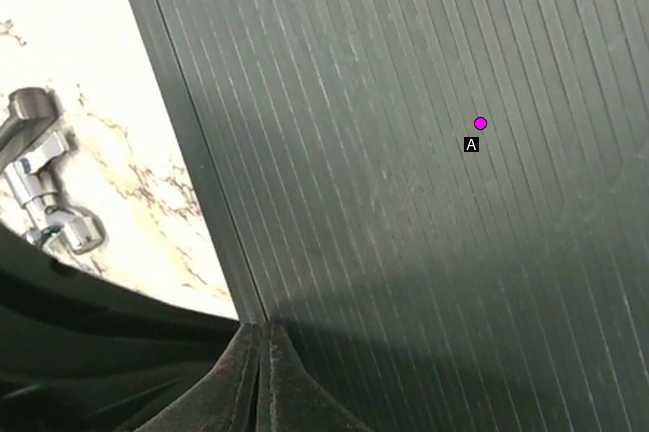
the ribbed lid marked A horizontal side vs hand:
right
